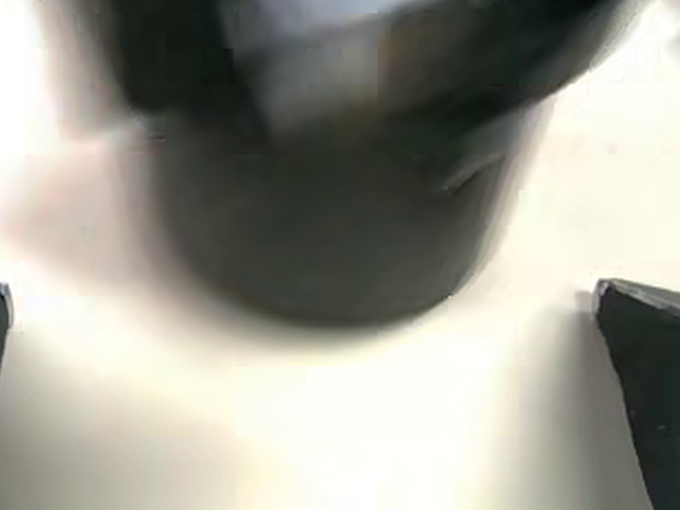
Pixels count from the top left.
Question: Quick one: depth of point (522, 427)? Roughly is fine.
Answer: 4 inches

Question: How far does point (484, 279) lie from the point of view of this shot? Roughly is fine.
Answer: 4 inches

Question: Point (25, 166) is less than 2.6 inches from camera, true? Return a boolean.
Answer: False

Question: How far away from the viewer does point (27, 354) sit? Roughly is fine.
Answer: 4 inches

Question: Is point (338, 442) less than 2 inches from the camera? Return a boolean.
Answer: False

